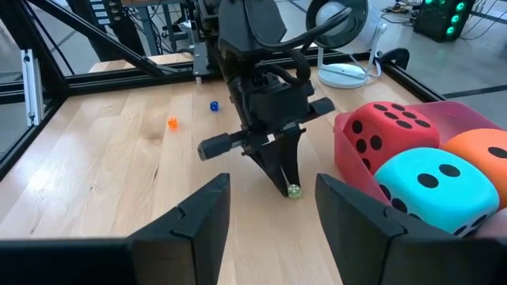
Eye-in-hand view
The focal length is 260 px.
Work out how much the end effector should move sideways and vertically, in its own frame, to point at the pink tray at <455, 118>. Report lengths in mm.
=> right: 276 mm / down: 42 mm
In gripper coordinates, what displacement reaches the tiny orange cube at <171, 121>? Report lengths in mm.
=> left: 154 mm / down: 72 mm / forward: 339 mm
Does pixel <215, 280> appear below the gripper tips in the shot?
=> yep
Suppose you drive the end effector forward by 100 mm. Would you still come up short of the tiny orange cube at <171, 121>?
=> yep
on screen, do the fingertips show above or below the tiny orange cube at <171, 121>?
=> below
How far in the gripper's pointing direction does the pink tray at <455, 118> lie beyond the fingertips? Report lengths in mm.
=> roughly 255 mm
